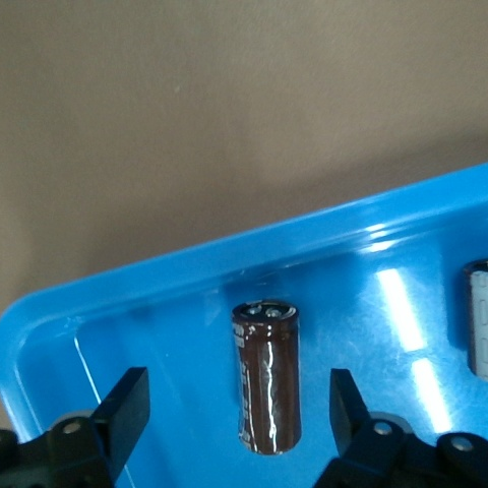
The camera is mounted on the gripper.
[request] How much jaw opening does the dark brown capacitor at (x=265, y=324) require?
[reply] 2.5 cm
[request] Can you tell how far the dark brown capacitor at (x=265, y=324) is from the camera?
[reply] 15.6 cm
[request] Report the longest visible dimension of the dark brown capacitor at (x=265, y=324).
[reply] 6.5 cm
